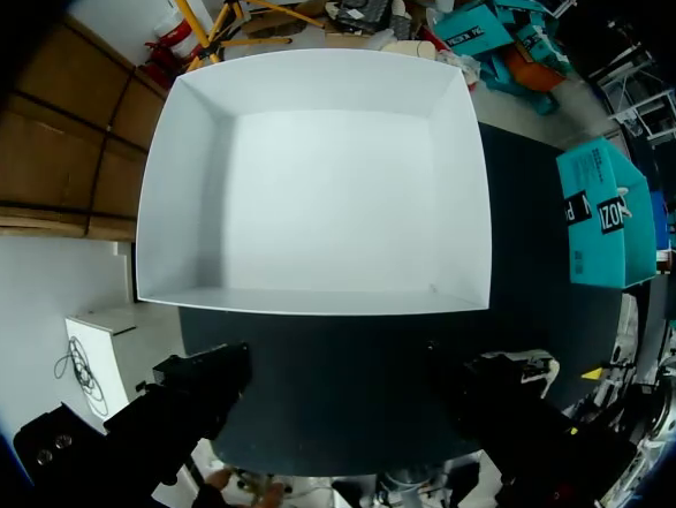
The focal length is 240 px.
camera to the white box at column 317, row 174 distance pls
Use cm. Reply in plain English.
Relative to the camera, the white box at column 317, row 174 sits at a depth of 34.7cm.

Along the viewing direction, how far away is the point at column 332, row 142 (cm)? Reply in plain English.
The z-distance from the camera to the point at column 332, row 142 is 34.8cm.

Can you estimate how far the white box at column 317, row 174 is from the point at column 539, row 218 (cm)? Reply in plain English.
The direct distance between the point at column 539, row 218 and the white box at column 317, row 174 works out to 42.4cm.

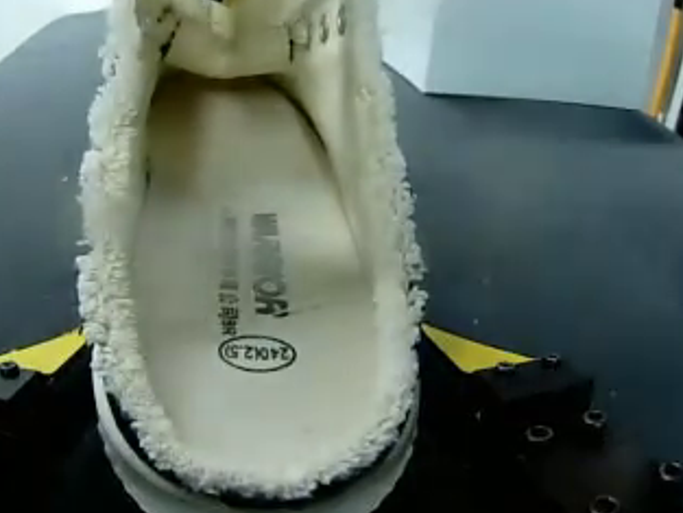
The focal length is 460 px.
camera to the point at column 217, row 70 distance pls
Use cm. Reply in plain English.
Relative to the camera, the point at column 217, row 70 sits at a depth of 17.9cm.

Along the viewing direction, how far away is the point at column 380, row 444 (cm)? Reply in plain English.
The z-distance from the camera to the point at column 380, row 444 is 8.3cm.

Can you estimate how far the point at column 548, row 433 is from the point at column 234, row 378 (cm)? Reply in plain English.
The direct distance between the point at column 234, row 378 and the point at column 548, row 433 works out to 6.4cm.

